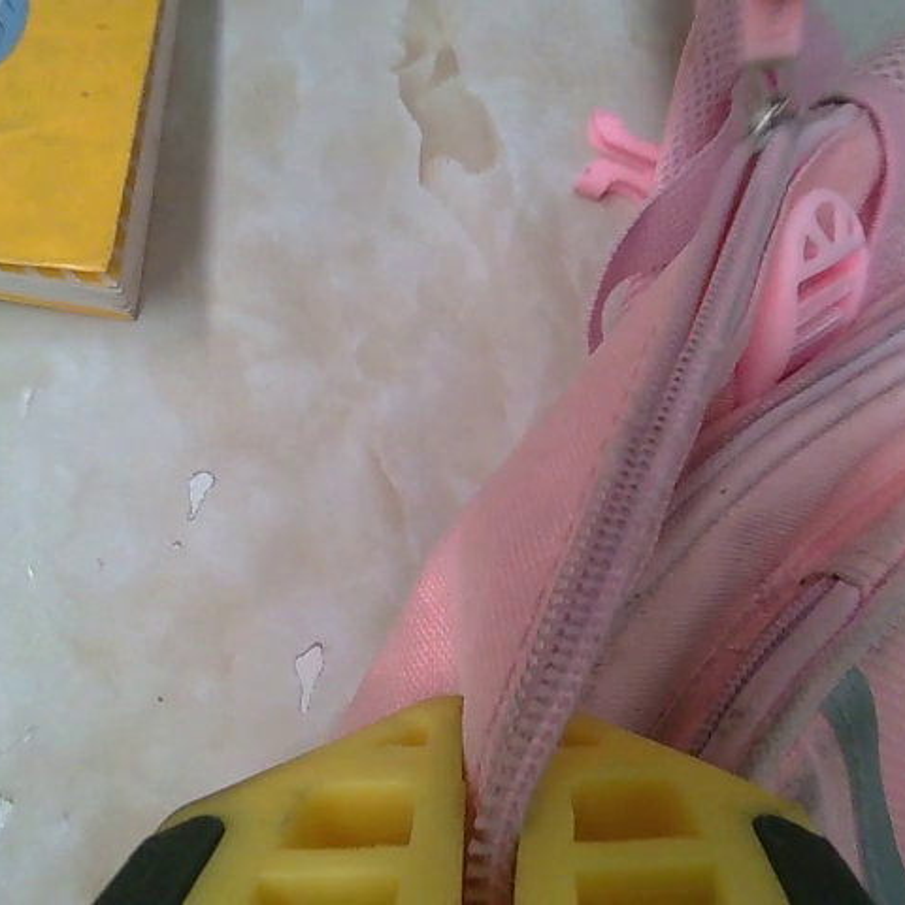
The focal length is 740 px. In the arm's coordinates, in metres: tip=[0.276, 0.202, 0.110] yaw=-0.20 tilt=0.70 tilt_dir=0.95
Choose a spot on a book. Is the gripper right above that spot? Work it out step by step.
Book: at (17, 108)
Where the gripper would land: (348, 666)
Error right in the picture ≈ -0.080 m
Error up in the picture ≈ 0.121 m
Picture right, in the arm's axes = (cos(yaw), sin(yaw)) = (cos(-0.20), sin(-0.20)) = (0.980, -0.199)
Picture up, in the arm's axes = (-sin(yaw), cos(yaw)) = (0.199, 0.980)
Move = error right × picture right + error up × picture up = -0.080 × (0.980, -0.199) + 0.121 × (0.199, 0.980) = (-0.054, 0.134) m
Goal = tip + move = (0.276, 0.202) + (-0.054, 0.134) = (0.222, 0.336) m
Length of the move = √((-0.054)² + 0.134²) = 0.144 m
Lined up (within 0.02 m)? 0.144 ≥ 0.02, so no
